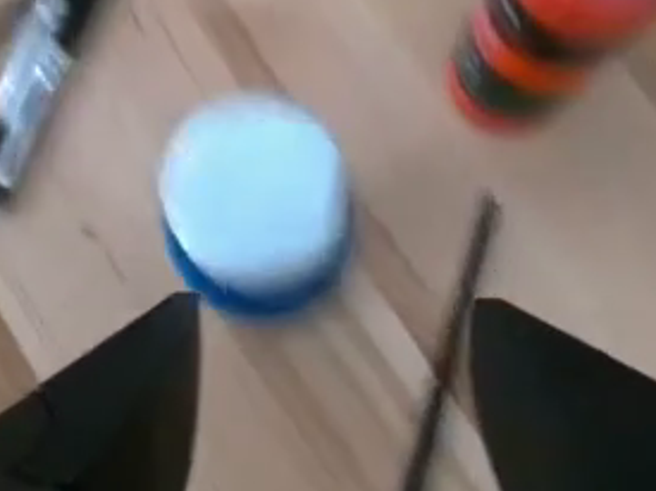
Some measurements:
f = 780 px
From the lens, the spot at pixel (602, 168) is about 0.222 meters away.
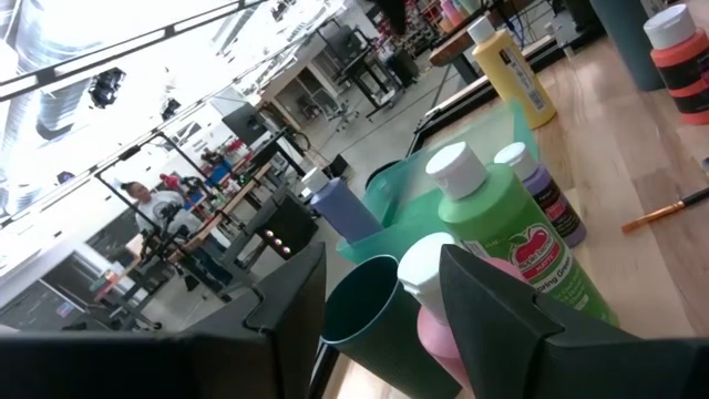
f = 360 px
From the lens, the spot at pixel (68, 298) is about 3.371 meters away.
